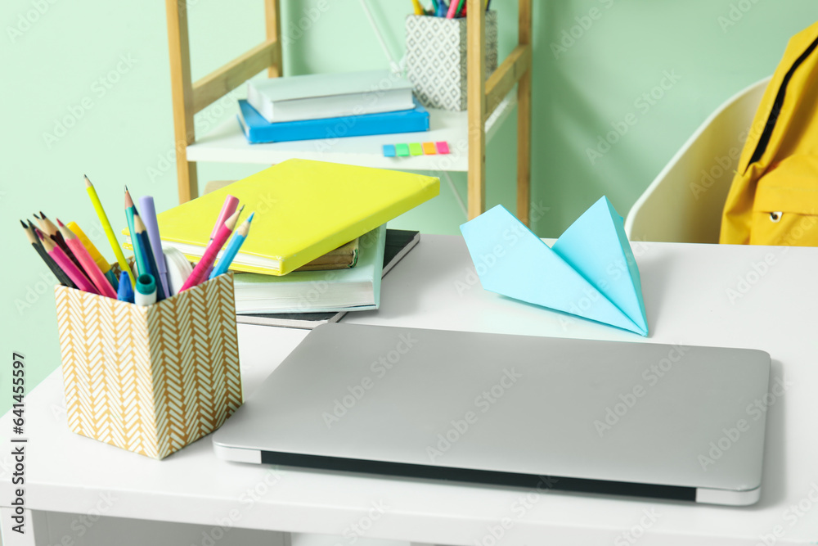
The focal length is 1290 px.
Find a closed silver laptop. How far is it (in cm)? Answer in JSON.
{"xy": [511, 413], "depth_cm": 73.8}
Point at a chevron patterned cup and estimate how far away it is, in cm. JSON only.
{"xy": [150, 367], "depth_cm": 71.5}
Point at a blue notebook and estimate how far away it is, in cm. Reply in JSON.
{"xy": [330, 124], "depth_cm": 145.8}
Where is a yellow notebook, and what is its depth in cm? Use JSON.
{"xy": [298, 211], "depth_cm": 93.2}
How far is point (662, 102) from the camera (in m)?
1.601
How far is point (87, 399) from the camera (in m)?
0.742
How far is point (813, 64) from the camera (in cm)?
125.7
